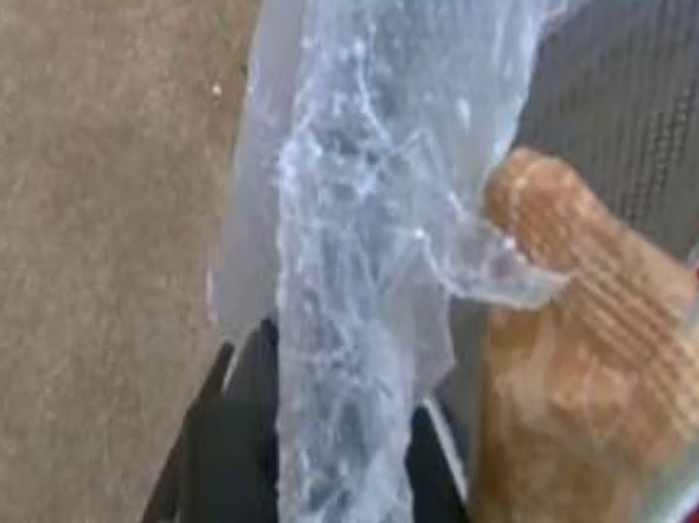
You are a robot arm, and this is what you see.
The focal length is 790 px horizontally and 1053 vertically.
In the real scene, pixel <239, 464> and pixel <517, 259> are separated by 5.0 cm, point to point.
Looking at pixel <517, 259> and pixel <189, 7>, the one further back is pixel <189, 7>.
The photo places pixel <239, 464> at a depth of 11.2 cm.
Of the two, pixel <528, 446> and pixel <42, 481>, the farther is pixel <42, 481>.
Between pixel <504, 485> and pixel <12, 405>, the one that lies farther from the camera is pixel <12, 405>.
The Euclidean distance from pixel <12, 405> to pixel <504, 485> measures 31.7 cm.
